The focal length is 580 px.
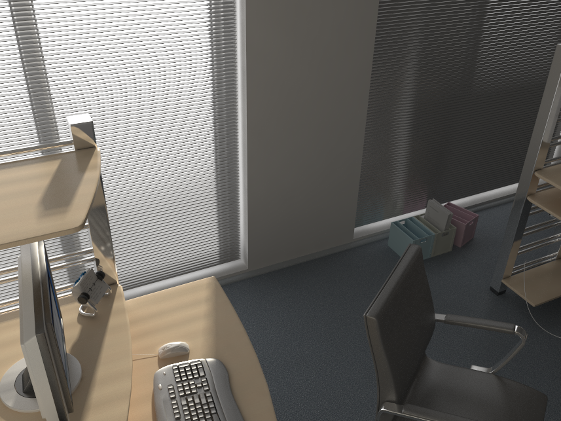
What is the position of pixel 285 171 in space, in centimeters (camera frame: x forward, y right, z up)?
(348, 3, 23)

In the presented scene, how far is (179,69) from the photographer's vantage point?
116 inches

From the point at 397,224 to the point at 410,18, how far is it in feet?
4.43

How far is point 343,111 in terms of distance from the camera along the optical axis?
3.46 meters

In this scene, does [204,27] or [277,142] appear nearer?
[204,27]

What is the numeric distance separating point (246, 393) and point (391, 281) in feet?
2.11

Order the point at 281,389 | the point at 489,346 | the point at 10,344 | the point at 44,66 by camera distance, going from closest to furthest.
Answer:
1. the point at 10,344
2. the point at 44,66
3. the point at 281,389
4. the point at 489,346

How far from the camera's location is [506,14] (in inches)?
148

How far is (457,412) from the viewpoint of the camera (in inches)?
87.3

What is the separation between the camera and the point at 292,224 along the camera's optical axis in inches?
146

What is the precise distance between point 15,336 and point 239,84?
1750 mm

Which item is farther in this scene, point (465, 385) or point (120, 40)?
point (120, 40)

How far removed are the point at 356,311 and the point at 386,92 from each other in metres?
1.37

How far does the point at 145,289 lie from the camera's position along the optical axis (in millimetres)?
3533

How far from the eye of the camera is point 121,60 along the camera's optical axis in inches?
109

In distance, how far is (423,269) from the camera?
2282 mm

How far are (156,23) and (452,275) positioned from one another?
7.82ft

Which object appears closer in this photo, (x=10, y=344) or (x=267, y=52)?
(x=10, y=344)

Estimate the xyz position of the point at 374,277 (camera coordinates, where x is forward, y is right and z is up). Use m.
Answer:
(3.76, 0.61, -0.43)

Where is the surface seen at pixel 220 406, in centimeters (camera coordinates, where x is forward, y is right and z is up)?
(195, -20, -66)

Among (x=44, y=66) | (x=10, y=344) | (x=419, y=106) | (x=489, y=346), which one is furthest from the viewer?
(x=419, y=106)

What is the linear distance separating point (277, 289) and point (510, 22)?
7.62ft

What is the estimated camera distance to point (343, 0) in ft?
10.2
